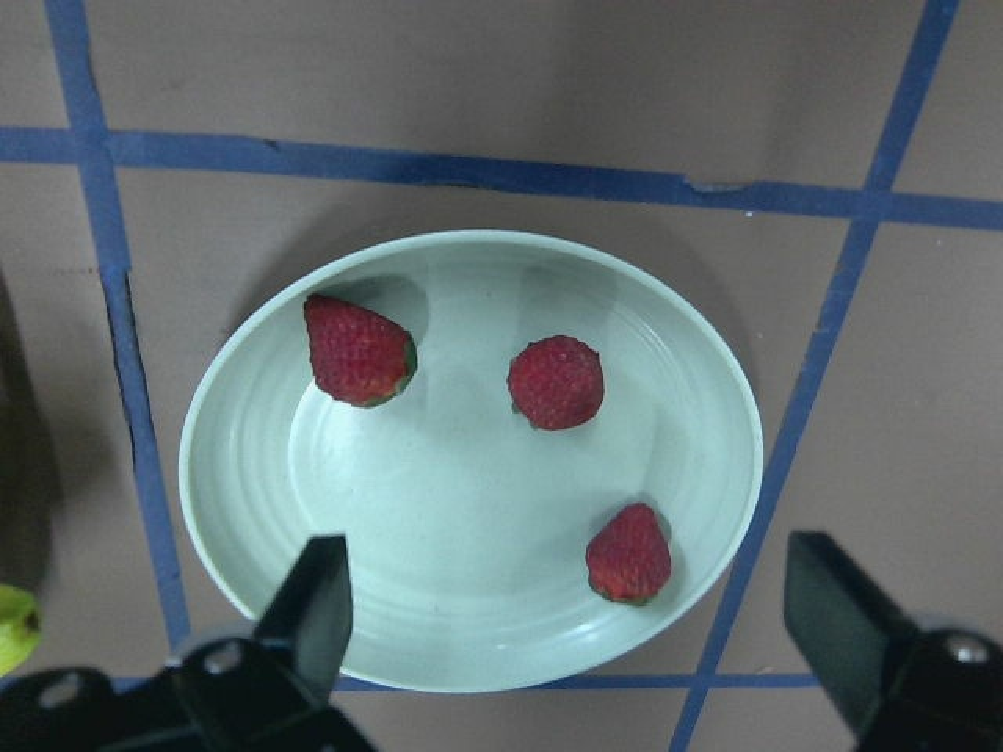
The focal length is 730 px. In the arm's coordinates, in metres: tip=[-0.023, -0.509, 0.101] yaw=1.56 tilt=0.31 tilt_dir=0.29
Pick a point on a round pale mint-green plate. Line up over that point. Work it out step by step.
Round pale mint-green plate: at (467, 509)
Spot straight below the gripper: (529, 366)
Error right in the picture ≈ -0.023 m
Error up in the picture ≈ -0.067 m
Picture right, in the arm's axes = (cos(yaw), sin(yaw)) = (cos(1.56), sin(1.56)) = (0.011, 1.000)
Picture up, in the arm's axes = (-sin(yaw), cos(yaw)) = (-1.000, 0.011)
Move = error right * picture right + error up * picture up = -0.023 * (0.011, 1.000) + (-0.067) * (-1.000, 0.011) = (0.067, -0.024) m
New position = tip + move = (-0.023, -0.509) + (0.067, -0.024) = (0.044, -0.533) m
Length of the move = sqrt(0.067^2 + (-0.024)^2) = 0.071 m
Lined up before moving (within 0.02 m)? 0.071 >= 0.02, so no
